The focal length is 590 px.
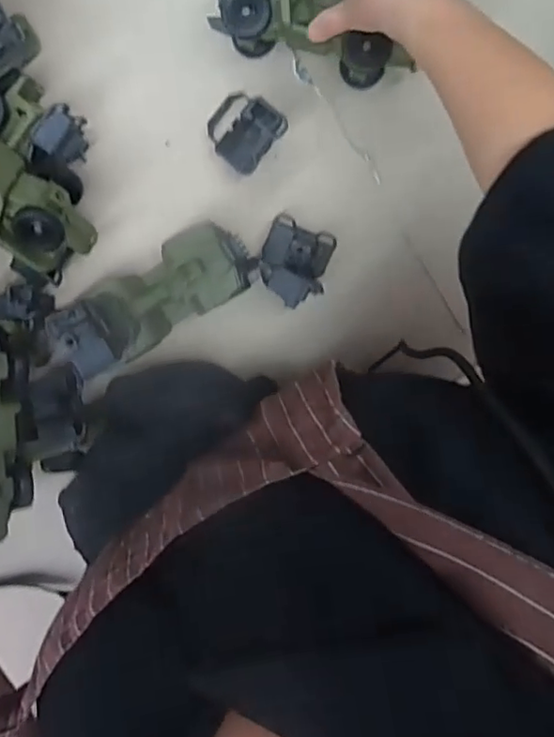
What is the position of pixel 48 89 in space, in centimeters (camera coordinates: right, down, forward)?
(-23.6, -28.9, 60.8)

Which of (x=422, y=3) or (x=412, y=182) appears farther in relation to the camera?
(x=412, y=182)

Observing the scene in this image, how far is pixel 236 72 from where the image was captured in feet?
2.007

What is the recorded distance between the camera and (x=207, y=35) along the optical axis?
0.605 m

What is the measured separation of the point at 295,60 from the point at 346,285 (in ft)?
0.774

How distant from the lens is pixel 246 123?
23.20 inches

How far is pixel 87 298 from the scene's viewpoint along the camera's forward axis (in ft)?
1.876

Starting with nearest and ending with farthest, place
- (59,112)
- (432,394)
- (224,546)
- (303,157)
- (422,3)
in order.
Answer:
(224,546)
(432,394)
(422,3)
(59,112)
(303,157)

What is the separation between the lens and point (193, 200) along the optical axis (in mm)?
640

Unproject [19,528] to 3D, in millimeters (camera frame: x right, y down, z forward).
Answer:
(-314, 195, 716)

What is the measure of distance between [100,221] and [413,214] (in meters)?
0.332

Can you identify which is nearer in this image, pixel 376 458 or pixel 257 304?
pixel 376 458

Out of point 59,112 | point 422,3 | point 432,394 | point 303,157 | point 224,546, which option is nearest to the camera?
point 224,546

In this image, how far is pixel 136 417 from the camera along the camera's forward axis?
0.601 m

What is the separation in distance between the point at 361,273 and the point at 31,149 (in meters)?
0.345

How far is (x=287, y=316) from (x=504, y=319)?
1.019 ft

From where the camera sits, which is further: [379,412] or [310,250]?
[310,250]

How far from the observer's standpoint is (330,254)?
615mm

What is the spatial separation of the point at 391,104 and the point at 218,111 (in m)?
0.176

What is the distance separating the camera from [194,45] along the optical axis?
0.610 metres

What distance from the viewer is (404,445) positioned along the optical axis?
0.256m

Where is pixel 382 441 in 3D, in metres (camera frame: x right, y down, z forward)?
(0.048, 0.033, 0.265)

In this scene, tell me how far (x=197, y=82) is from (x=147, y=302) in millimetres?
243
